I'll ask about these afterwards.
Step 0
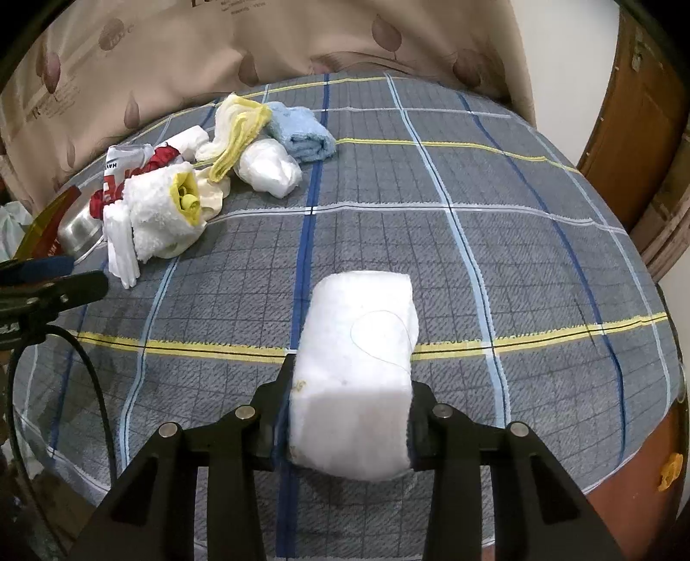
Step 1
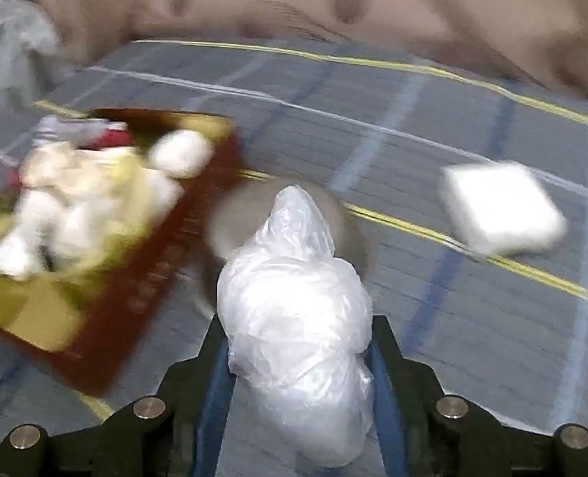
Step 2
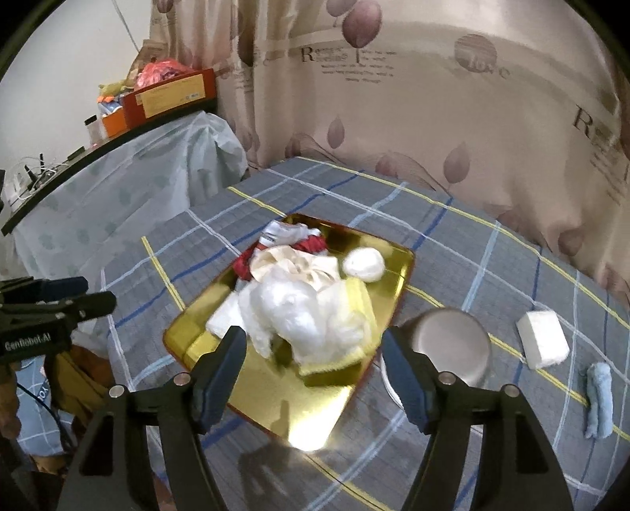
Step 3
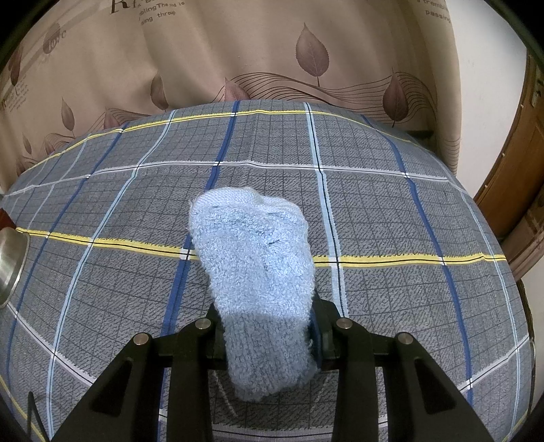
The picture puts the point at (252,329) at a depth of three inches.
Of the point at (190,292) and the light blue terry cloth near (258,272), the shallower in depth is the light blue terry cloth near (258,272).
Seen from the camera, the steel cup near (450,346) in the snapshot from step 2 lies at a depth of seven inches.
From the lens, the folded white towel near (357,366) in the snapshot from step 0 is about three inches away.
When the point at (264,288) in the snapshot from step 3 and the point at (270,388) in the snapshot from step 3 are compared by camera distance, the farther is the point at (264,288) in the snapshot from step 3.
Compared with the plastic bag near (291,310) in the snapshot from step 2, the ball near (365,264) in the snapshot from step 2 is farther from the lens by five inches.
